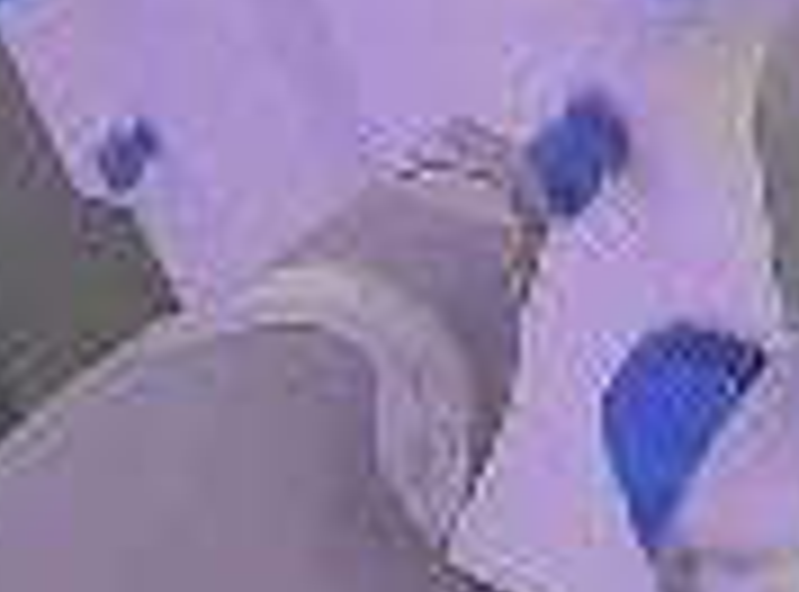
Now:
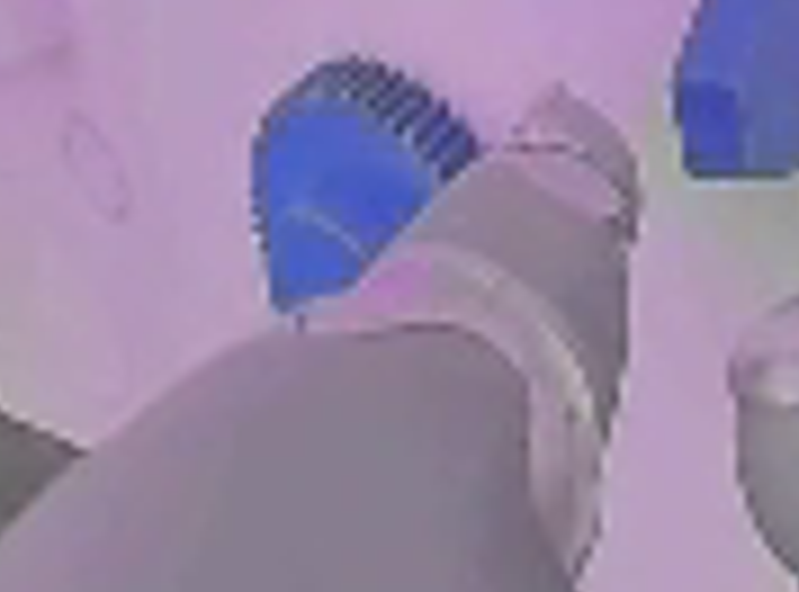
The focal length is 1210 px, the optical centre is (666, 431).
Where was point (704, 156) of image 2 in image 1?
out of view
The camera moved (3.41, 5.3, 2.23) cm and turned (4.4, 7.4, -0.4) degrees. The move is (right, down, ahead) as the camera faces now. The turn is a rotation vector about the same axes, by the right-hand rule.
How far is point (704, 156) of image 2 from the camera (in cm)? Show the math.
Same point in image 1: out of view, so can't triangulate
Estimated depth ≈ 13.1 cm
